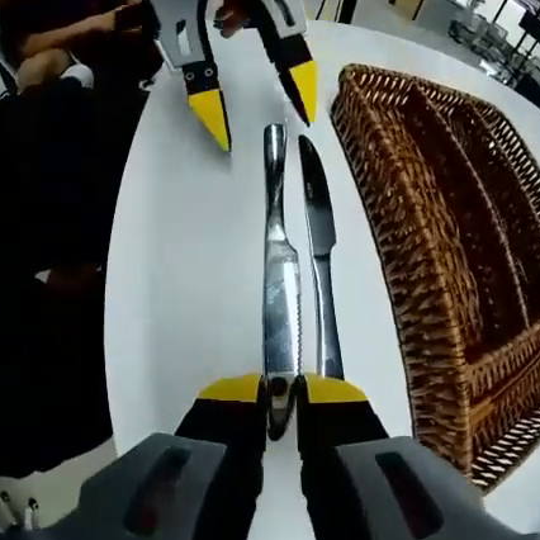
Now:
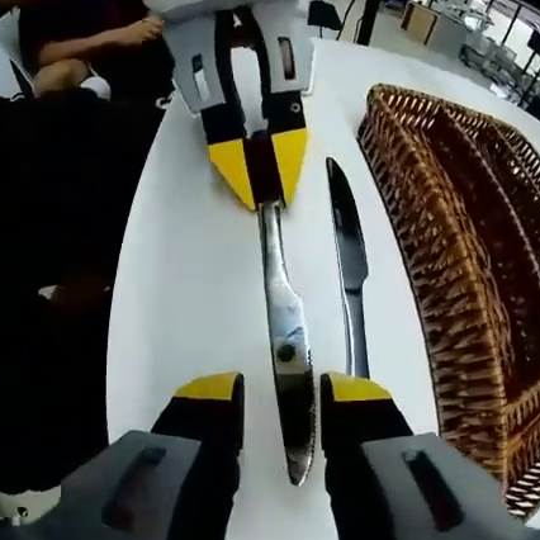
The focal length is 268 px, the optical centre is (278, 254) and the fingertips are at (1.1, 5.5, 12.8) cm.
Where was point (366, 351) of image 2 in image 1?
[334, 313]
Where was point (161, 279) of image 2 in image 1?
[151, 252]
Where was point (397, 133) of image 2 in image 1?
[365, 111]
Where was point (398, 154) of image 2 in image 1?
[365, 130]
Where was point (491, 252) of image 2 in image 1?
[460, 223]
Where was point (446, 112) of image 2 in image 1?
[420, 89]
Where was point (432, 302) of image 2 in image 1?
[397, 266]
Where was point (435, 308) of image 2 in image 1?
[399, 272]
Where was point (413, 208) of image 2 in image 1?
[379, 180]
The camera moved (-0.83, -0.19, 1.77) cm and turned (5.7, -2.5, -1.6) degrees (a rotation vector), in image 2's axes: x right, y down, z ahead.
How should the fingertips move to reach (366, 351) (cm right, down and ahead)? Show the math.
Match in image 1: (334, 313)
Lens distortion: too large to triangulate
Depth ≈ 13.8 cm
Right of the camera ≈ 5.0 cm
Down from the camera ≈ 5.5 cm
From the fingertips = (right, down, depth) − fingertips = (5.0, 5.5, 13.8) − (1.1, 5.5, 12.8) = (3.9, 0.0, 1.0) cm
Is that point where the fingertips would close? maybe
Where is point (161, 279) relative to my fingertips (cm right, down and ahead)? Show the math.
Match in image 1: (151, 252)
Lens distortion: small
With the camera's turn undone = (151, 252) rotated by (-5.7, 2.5, 1.6) degrees = (164, 275)
Disparity in y = 275 − 279 = -4 px, too small to triangulate
Depth ≈ 15.0 cm
Right of the camera ≈ -7.0 cm
Down from the camera ≈ 1.5 cm
From the fingertips = (right, down, depth) − fingertips = (-7.0, 1.5, 15.0) − (1.1, 5.5, 12.8) = (-8.1, -4.0, 2.2) cm
Is that point where the fingertips would close? no
